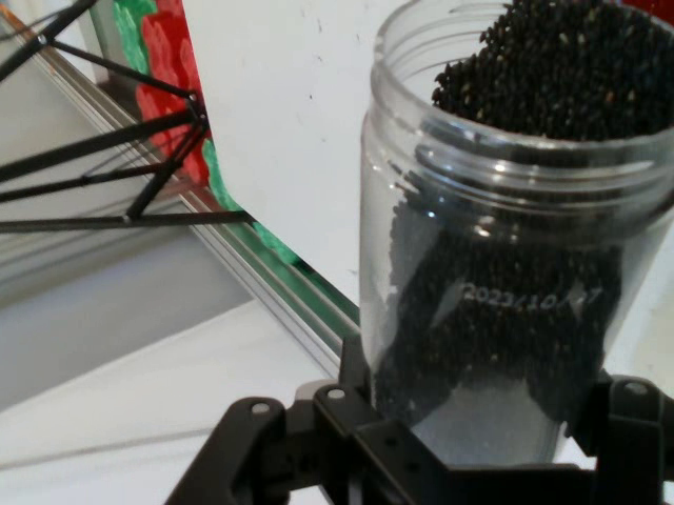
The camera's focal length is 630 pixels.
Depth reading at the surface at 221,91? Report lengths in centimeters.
68.3 centimeters.

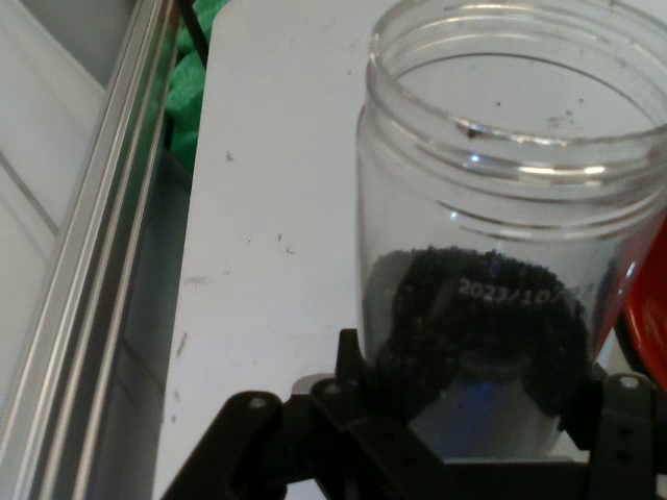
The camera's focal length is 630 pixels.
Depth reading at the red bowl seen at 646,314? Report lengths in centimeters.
22.9 centimeters.

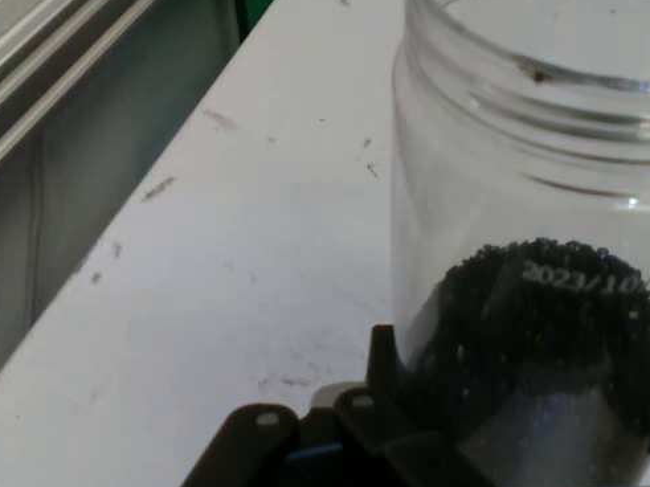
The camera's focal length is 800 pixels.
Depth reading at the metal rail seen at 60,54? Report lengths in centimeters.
50.4 centimeters.

